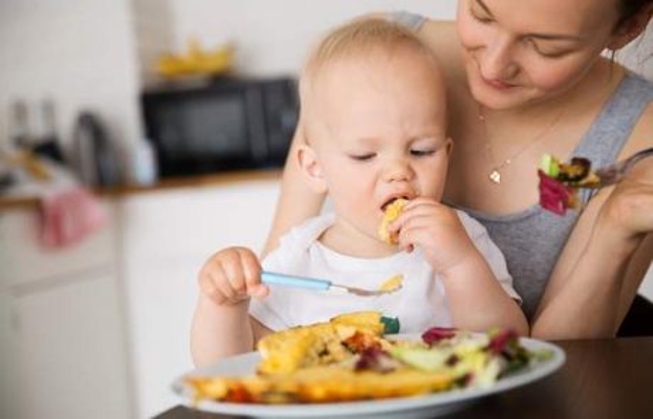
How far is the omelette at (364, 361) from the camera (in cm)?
70.3
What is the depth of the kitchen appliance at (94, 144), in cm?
355.7
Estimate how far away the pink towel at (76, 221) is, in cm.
320.3
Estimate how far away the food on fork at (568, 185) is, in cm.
99.5
